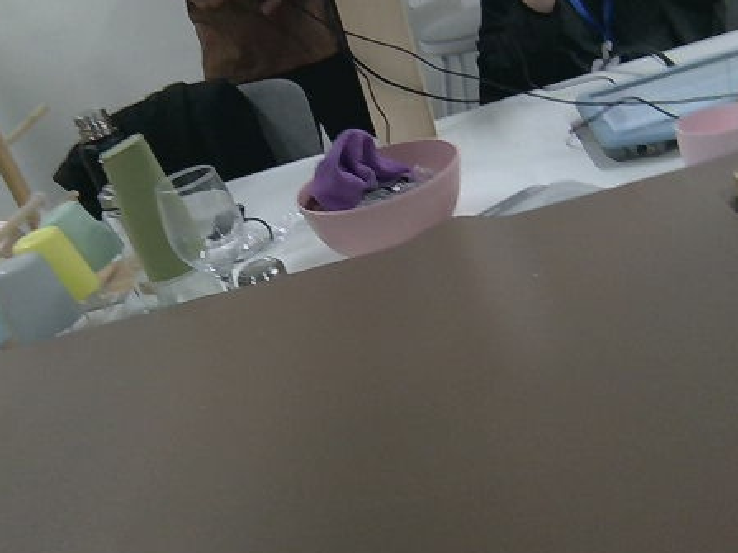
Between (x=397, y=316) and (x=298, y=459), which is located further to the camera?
(x=397, y=316)

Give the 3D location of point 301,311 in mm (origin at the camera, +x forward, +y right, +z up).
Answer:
(631, -56, -29)

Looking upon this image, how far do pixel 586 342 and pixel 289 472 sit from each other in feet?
0.655

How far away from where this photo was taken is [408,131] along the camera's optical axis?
1244 millimetres

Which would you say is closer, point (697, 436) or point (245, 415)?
point (697, 436)

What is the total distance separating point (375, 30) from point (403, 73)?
78 millimetres

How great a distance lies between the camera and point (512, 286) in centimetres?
56.3

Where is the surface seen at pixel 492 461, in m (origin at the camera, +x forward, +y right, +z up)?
(0.413, 0.067, -0.100)

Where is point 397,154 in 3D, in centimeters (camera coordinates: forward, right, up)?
(96.3, 3.5, 15.3)

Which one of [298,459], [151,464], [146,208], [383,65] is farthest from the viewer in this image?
[383,65]

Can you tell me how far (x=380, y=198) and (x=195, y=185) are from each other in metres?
0.232

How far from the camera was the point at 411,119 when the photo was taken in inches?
48.75

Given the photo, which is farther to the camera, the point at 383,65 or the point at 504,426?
the point at 383,65

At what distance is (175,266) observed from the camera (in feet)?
2.700

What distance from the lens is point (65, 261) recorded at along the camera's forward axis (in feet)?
2.824

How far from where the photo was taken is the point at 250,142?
1.453 meters

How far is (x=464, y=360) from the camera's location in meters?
0.501

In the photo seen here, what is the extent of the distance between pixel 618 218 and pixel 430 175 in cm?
35.6

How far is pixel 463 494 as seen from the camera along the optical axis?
39.8 centimetres

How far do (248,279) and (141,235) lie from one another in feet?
0.399

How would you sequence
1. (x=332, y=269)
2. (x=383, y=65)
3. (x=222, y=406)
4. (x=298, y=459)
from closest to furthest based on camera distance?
(x=298, y=459) < (x=222, y=406) < (x=332, y=269) < (x=383, y=65)

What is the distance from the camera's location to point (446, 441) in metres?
0.438

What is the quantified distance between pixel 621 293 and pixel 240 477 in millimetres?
275
